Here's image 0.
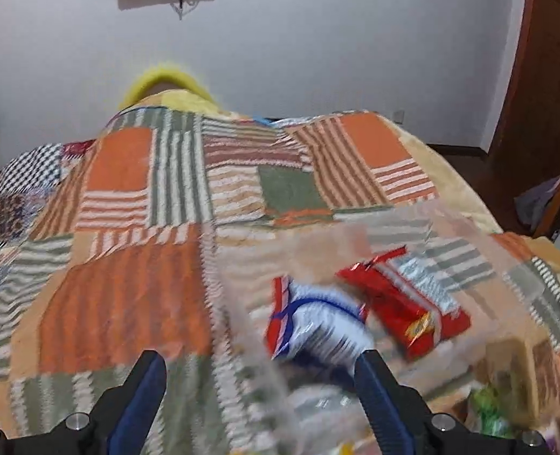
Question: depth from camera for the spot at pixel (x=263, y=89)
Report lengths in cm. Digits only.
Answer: 149.1

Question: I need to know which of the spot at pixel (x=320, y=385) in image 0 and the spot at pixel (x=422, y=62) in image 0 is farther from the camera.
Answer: spot at pixel (x=422, y=62) in image 0

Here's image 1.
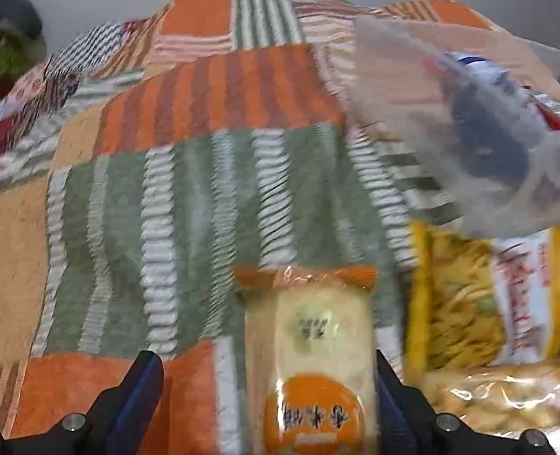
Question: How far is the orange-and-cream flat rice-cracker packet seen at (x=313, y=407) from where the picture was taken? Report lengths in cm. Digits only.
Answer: 8.3

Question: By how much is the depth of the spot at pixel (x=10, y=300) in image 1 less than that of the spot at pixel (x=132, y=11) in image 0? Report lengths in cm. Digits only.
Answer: 92.1

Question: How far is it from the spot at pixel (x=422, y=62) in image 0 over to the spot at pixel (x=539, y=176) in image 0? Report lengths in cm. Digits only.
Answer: 99.8

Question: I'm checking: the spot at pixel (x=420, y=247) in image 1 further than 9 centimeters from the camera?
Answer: Yes.

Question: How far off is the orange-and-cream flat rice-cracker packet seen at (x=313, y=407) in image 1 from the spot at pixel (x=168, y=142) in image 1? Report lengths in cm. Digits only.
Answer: 16.4

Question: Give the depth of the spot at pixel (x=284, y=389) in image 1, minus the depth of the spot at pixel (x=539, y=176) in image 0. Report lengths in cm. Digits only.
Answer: -151.1

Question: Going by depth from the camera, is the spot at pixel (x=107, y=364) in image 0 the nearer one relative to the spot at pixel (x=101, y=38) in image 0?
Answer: Yes.

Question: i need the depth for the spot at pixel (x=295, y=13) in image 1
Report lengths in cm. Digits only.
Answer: 45.5

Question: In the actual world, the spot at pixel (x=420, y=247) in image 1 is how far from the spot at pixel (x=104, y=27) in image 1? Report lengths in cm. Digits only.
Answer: 94.3

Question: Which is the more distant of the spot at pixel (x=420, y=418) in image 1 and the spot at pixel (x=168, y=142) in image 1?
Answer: spot at pixel (x=168, y=142) in image 1

